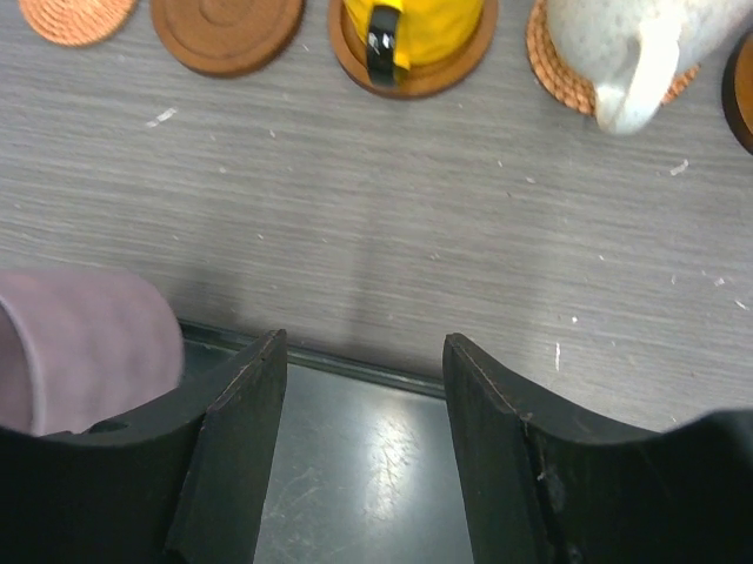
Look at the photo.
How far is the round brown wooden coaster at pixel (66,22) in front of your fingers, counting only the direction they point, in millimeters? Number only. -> 278
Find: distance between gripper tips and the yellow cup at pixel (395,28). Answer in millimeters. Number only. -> 157
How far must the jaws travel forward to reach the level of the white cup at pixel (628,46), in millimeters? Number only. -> 146
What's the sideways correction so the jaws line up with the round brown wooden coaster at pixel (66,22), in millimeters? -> left 218
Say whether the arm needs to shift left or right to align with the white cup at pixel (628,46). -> right
